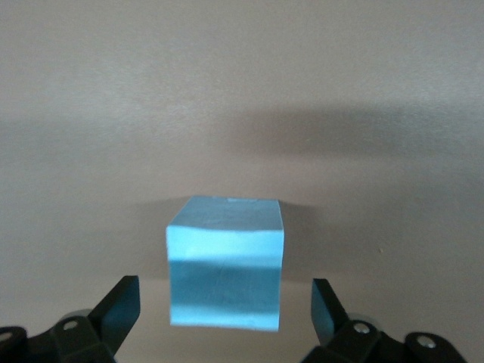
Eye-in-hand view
Is the blue block inside 14 mm of the manipulator's finger tips? True or false?
False
